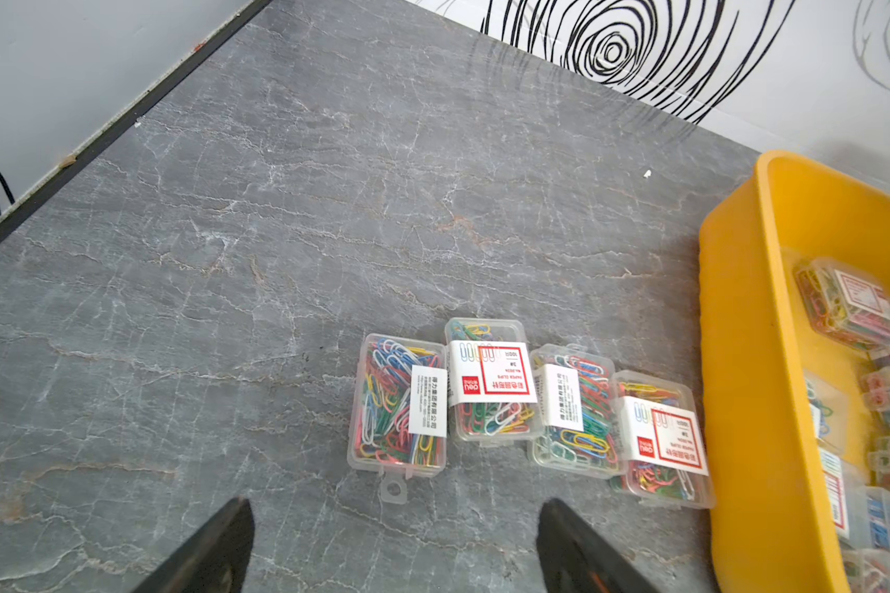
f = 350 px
Operator: In end-effector terms, how much left/right and up/down until the tool tip points at the shallow yellow plastic tray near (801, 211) (centimetres)?
Robot: Move 35.4 cm right and 2.4 cm up to align with the shallow yellow plastic tray.
Operator: how far do the fingers have to go forward to get to the shallow yellow plastic tray
I need it in centimetres.
Robot: 24.8 cm.
